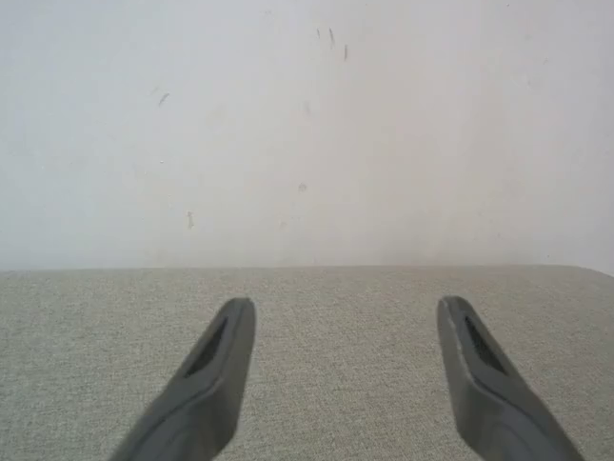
- Next, the distance between the white wall near [328, 56] and the point at [581, 358].
- Close to 37.0cm.
- Measure the straight-line distance from the point at [376, 168] to the point at [32, 299].
- That's roughly 37.0cm.
- For this image, determine the depth of the white wall near [328, 56].
- The camera is 49.0cm from the white wall near [328, 56].
- Which is farther away in this picture, the point at [581, 358] or the point at [419, 203]?
- The point at [419, 203] lies farther out.
- Do you think the point at [32, 299] or the point at [376, 168] is closer to the camera?
- The point at [32, 299] is closer.
